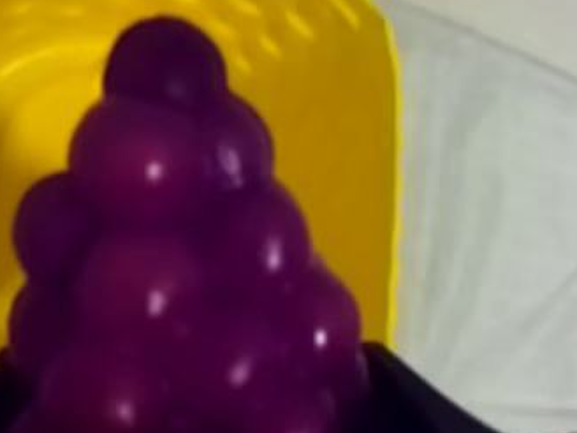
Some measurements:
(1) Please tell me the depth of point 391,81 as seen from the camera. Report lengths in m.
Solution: Approx. 0.246 m.
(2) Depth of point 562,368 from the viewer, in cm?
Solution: Approx. 40.7 cm.
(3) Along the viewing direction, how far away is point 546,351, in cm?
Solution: Approx. 40.3 cm.
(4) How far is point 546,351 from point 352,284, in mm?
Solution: Approx. 215 mm.
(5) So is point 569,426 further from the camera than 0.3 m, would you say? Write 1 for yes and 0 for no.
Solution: 1
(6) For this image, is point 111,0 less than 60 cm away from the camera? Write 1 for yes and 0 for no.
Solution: 1
